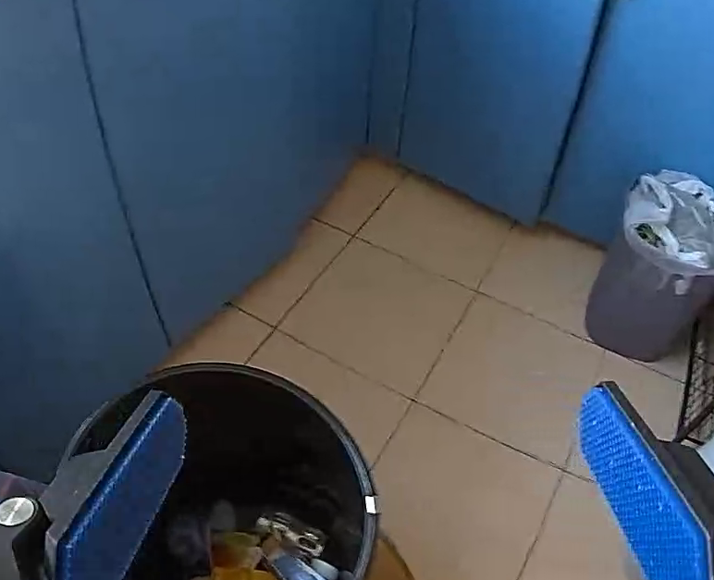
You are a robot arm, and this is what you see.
[request] How long would a straight line from point (218, 338) to the plastic liner @ (661, 258) be? Report lengths in centimetres.
[reply] ~81.2 centimetres
[request] Give me the direct distance from point (129, 506) to point (485, 183). Report lengths in centimetres.
[reply] ~126.3 centimetres
[request] what's the real distance point (394, 56) to point (258, 541)
Report lengths in centimetres.
[reply] ~101.6 centimetres
[request] camera distance: point (485, 183) less than the plastic liner @ (661, 258)?
[reply] no
[request] Which is farther from the spot the photo was taken from, point (21, 373) or point (258, 541)?
[reply] point (21, 373)
[request] So how far away from us is point (218, 338) in this picture? Report lengths in centimetres.
[reply] ~106.3 centimetres
[request] What's the distance to point (88, 18) from the camera position? Report lengths in centimetres.
[reply] ~52.3 centimetres
